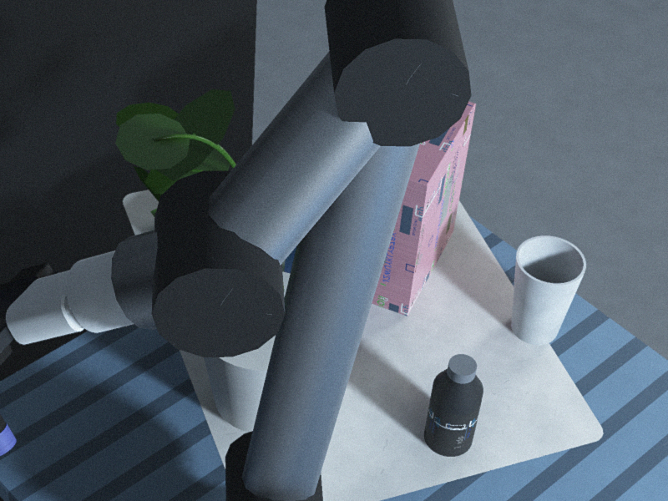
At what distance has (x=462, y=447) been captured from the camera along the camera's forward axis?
59.84 inches

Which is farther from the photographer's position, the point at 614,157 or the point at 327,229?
the point at 614,157

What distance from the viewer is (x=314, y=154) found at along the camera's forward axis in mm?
954

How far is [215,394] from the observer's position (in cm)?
152.1

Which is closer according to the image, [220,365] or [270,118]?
[220,365]

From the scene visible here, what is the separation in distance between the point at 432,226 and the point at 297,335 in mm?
527

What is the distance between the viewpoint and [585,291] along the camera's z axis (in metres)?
2.81

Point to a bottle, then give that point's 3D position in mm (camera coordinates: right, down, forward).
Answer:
(453, 407), at (126, 166, 1468)

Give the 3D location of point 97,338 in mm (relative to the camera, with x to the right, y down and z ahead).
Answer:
(-275, 102, 1615)

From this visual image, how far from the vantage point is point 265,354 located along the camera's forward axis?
144.0cm

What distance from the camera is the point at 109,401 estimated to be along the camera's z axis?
1.55 meters

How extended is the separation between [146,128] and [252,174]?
0.30 metres

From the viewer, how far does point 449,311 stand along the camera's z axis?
168.4cm

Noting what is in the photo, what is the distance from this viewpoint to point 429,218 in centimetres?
160.0

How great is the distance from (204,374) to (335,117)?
695 millimetres

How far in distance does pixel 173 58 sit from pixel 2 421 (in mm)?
845

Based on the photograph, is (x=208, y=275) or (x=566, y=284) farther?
(x=566, y=284)

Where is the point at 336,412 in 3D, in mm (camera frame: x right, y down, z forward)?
(2, 142, 1217)
